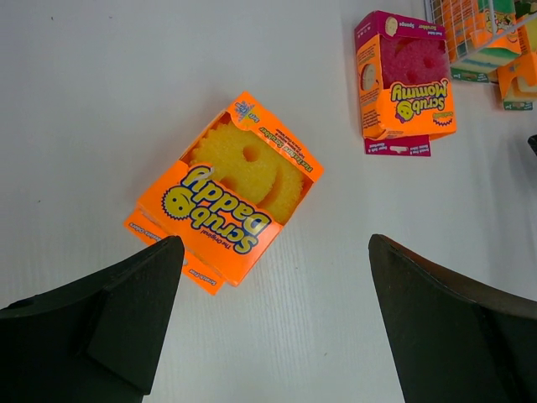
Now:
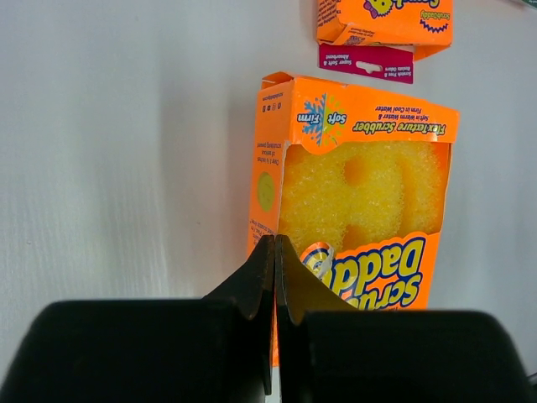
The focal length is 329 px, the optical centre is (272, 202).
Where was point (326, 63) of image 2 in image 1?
[370, 150]
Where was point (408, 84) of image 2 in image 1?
[427, 157]
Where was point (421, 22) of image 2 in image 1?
[434, 120]
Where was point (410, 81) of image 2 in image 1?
[429, 155]
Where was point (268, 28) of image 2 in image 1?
[331, 133]
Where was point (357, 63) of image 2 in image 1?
[391, 147]
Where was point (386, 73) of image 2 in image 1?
[411, 151]
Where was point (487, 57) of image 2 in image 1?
[483, 129]
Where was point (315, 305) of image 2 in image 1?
on the gripper
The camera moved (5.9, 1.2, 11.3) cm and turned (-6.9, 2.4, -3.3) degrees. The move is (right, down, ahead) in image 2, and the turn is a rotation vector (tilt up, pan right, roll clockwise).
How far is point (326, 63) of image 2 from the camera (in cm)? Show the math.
In image 1: (370, 150)
Lens distortion: small
Without the rotation = (370, 150) rotated by (6.9, -2.4, 3.3) degrees = (361, 115)
Disparity in y = 115 − 63 = 52 px
Pixels from centre = 115 − 202 = -87 px
Depth = (focal length × move down − pixels from centre × move ahead) ÷ disparity = (329 × 1.2 − (-87) × 11.3) ÷ 52 = (394.8 − (-983.1)) ÷ 52 = 1377.9 ÷ 52 = 26.5 cm
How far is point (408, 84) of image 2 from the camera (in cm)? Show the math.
In image 1: (427, 157)
Lens distortion: small
Without the rotation = (427, 157) rotated by (6.9, -2.4, 3.3) degrees = (417, 126)
Disparity in y = 126 − 84 = 42 px
Pixels from centre = 126 − 202 = -76 px
Depth = (focal length × move down − pixels from centre × move ahead) ÷ disparity = (329 × 1.2 − (-76) × 11.3) ÷ 42 = (394.8 − (-858.8)) ÷ 42 = 1253.6 ÷ 42 = 29.8 cm
